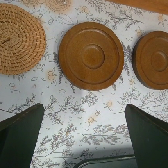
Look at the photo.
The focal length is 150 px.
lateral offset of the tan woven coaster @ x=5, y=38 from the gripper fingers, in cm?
10.8 centimeters left
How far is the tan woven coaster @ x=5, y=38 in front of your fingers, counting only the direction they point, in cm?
10.3 centimeters
